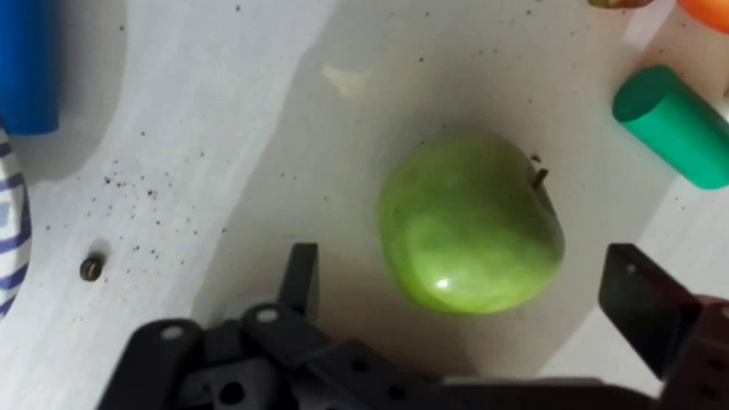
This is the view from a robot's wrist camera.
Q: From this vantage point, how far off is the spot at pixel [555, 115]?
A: 236 millimeters
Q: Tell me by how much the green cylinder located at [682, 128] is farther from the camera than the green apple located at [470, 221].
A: 32 millimeters
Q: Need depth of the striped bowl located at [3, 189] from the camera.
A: 168 millimeters
